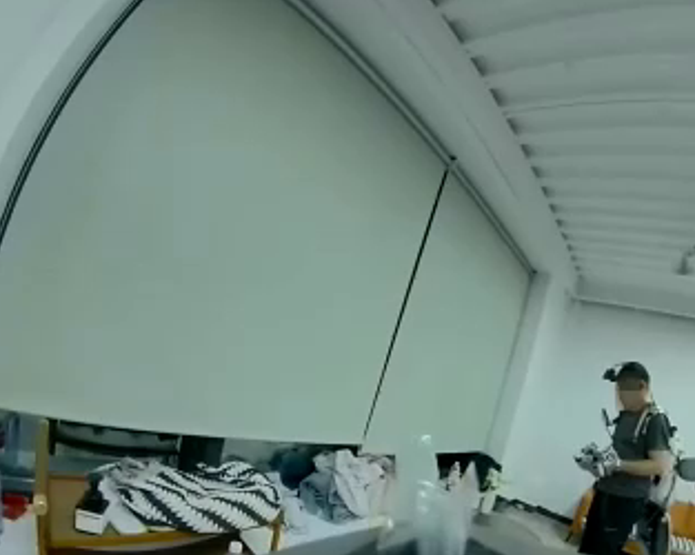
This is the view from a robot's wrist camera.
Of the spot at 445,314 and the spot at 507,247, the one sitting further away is the spot at 507,247.
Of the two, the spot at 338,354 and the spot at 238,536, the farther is the spot at 338,354.
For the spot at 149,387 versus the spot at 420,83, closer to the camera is the spot at 149,387.
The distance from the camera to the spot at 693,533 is 146 cm.
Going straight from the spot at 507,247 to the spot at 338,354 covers 190 cm.
